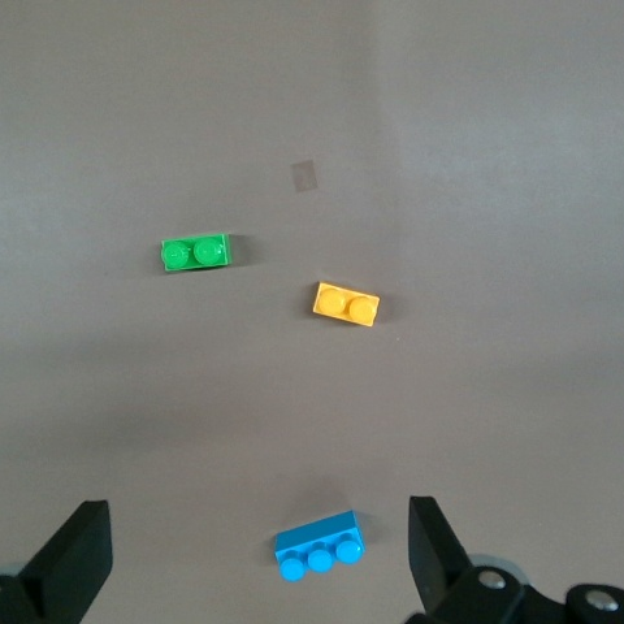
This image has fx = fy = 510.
Q1. Reading the image from left to right, which do you come to first, the green two-stud brick at 199,252 or the block at 323,542?
A1. The green two-stud brick

Q2. Of the block at 323,542 and the green two-stud brick at 199,252, how many sit further right in the photo than the green two-stud brick at 199,252: one or none?
A2. One

Q3. Reading the picture as a north-up map, is the green two-stud brick at 199,252 further south than the block at 323,542?
A3. No

